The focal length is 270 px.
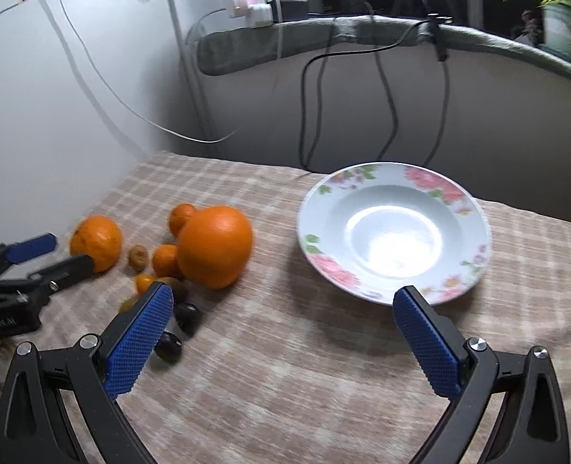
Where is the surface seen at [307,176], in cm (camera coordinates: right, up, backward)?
(2.9, 7.2, -34.1)

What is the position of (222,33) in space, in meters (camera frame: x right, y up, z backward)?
(-0.116, 0.365, -0.384)

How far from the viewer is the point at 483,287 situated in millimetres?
185

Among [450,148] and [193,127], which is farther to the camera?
[193,127]

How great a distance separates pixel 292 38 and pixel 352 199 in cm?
28.4

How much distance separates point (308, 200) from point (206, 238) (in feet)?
0.340

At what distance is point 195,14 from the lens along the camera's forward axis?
0.412 metres

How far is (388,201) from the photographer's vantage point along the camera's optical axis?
26.5 centimetres

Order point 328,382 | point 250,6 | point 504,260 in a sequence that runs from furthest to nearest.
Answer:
point 250,6
point 504,260
point 328,382

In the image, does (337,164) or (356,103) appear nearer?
(356,103)

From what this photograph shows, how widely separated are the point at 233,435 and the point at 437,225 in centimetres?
24.9

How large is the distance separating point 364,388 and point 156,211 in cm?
31.7

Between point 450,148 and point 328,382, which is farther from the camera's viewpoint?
point 450,148

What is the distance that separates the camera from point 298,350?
0.601 feet

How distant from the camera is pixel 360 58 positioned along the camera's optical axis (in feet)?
1.063

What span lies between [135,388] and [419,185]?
0.331 m

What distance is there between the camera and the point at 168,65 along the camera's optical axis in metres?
0.425

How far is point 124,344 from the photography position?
0.068 meters

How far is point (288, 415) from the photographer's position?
146 millimetres

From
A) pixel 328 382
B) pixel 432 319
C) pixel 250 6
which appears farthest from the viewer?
pixel 250 6

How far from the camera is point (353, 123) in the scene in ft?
1.332

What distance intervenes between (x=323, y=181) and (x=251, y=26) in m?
0.314

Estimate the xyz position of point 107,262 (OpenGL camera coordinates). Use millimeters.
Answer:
(-200, -38, -251)
